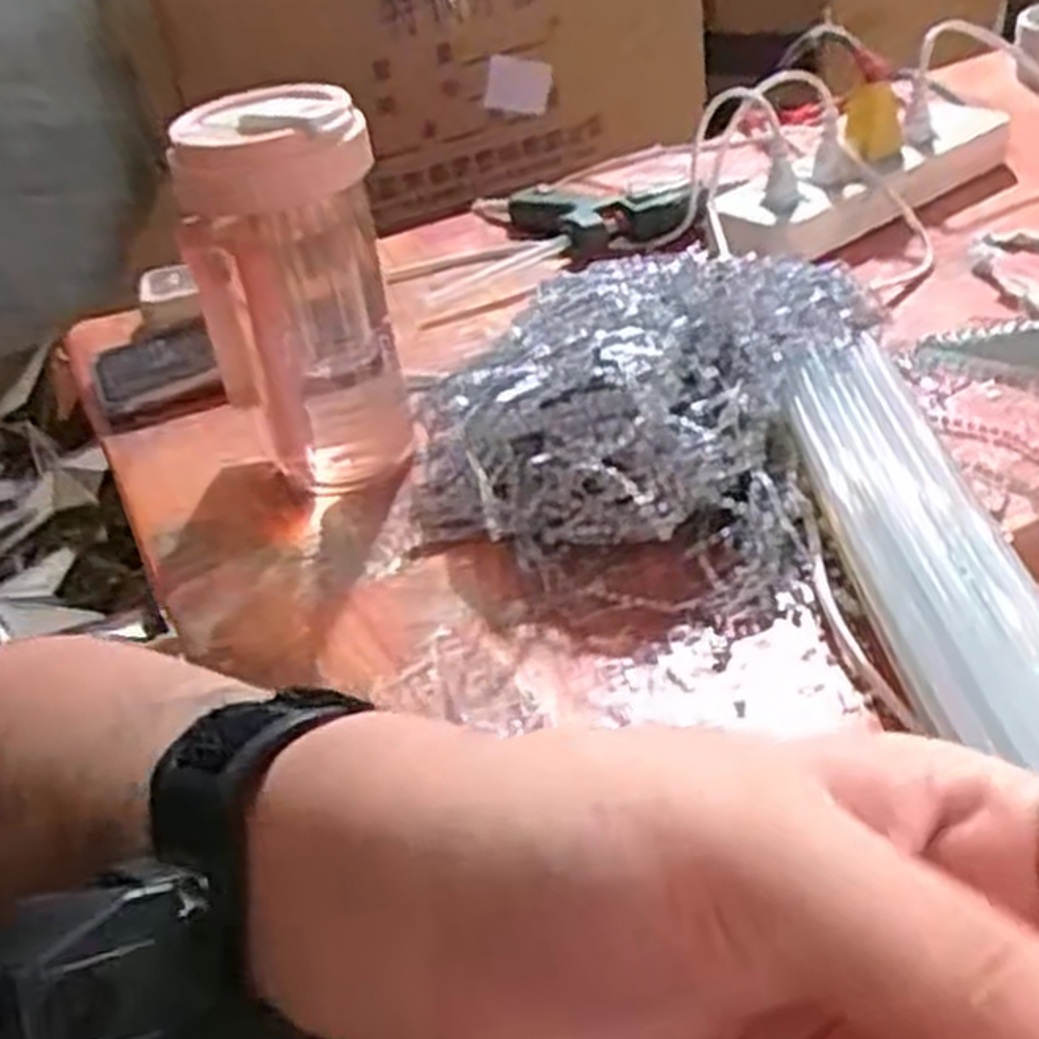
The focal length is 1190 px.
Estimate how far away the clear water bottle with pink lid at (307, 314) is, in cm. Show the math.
Opposite edges: (260, 88), (320, 495)
Actual span ~ 19.6 cm
Apparent span = sqrt((320 - 260)**2 + (495 - 88)**2) = 411 px
Depth = focal length * actual span / apparent span = 1190 * 19.6 / 411 = 56.7 cm
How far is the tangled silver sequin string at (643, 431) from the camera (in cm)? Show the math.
Opposite edges: (435, 386), (870, 327)
Actual span ~ 20.3 cm
Apparent span = sqrt((870 - 435)**2 + (386 - 327)**2) = 439 px
Depth = focal length * actual span / apparent span = 1190 * 20.3 / 439 = 55.0 cm
